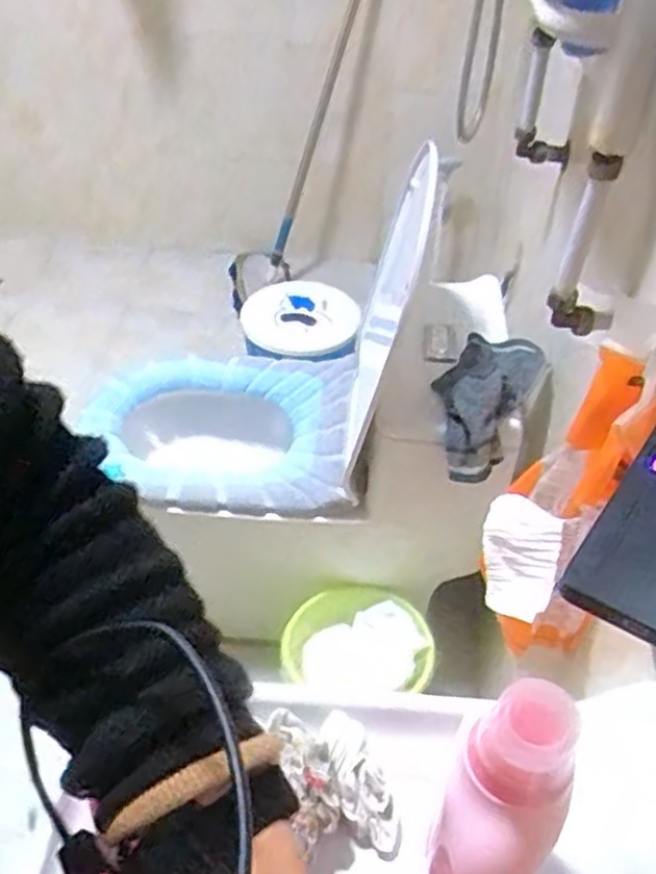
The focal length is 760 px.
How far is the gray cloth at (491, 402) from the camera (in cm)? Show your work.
Opposite edges: (524, 339), (454, 481)
Real size ≈ 21.4 cm
Size in the image = sqrt((524 - 454)^2 + (481 - 339)^2) = 158 px
Depth = focal length * real size / size in the image = 760 * 21.4 / 158 = 102.9 cm
